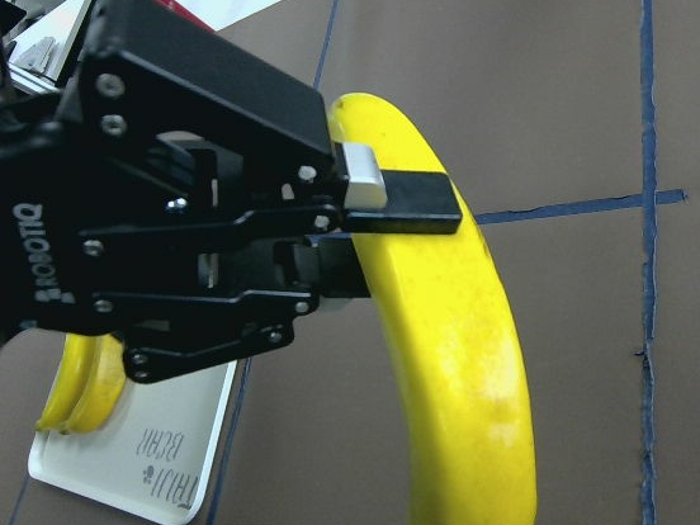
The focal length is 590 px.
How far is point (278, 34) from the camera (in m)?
0.84
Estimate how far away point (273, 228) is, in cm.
17.3
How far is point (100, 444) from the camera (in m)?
0.71
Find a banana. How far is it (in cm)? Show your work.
Position in the image: (97, 402)
Edges: (85, 383), (118, 396)
Size in the image = √((118 − 85)² + (396 − 383)²) = 35 px
True size ≈ 4.3 cm
Depth = focal length × true size ÷ size in the image = 590 × 4.3 ÷ 35 = 72.5 cm
